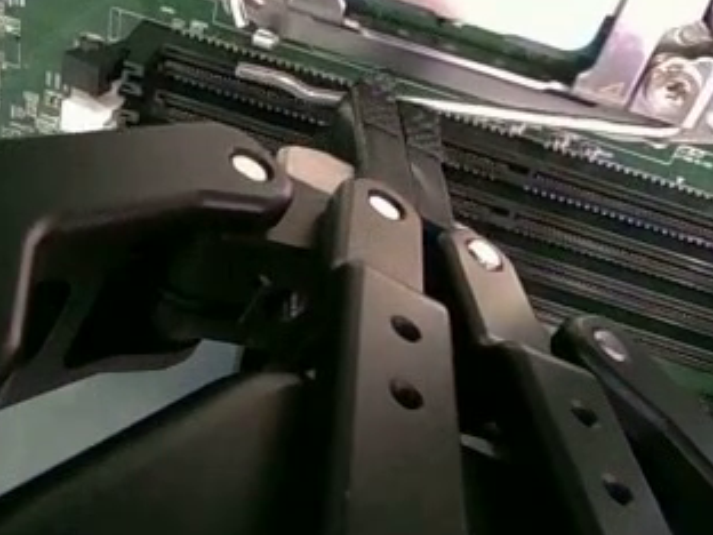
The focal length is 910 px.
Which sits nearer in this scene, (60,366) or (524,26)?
(60,366)

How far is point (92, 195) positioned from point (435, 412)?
40 millimetres

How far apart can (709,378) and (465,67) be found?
88 millimetres

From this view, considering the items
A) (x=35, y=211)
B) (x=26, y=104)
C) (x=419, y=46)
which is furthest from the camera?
(x=26, y=104)

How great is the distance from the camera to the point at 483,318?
109mm

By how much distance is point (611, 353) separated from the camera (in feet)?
0.38

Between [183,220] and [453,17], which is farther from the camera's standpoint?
[453,17]

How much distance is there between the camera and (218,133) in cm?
11.2

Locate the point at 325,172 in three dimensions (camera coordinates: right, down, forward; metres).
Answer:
(-0.004, -0.013, 0.126)

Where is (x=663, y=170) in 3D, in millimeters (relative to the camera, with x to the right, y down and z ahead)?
(55, -18, 165)

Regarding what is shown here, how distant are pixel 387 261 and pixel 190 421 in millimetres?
35

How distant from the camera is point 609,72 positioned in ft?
0.48

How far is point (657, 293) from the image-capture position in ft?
0.59

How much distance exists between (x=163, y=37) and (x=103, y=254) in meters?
0.08

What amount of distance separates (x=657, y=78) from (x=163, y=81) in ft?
0.28

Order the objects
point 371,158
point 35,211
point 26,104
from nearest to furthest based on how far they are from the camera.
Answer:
point 35,211, point 371,158, point 26,104

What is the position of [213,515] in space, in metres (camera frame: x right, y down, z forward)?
(-0.011, 0.019, 0.071)

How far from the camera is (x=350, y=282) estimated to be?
96 mm

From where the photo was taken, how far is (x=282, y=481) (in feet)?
0.25

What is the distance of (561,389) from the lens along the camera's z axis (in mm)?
97

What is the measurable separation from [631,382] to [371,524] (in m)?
0.06

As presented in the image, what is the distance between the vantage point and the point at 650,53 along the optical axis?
5.63 inches

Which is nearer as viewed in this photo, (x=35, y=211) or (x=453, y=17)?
(x=35, y=211)
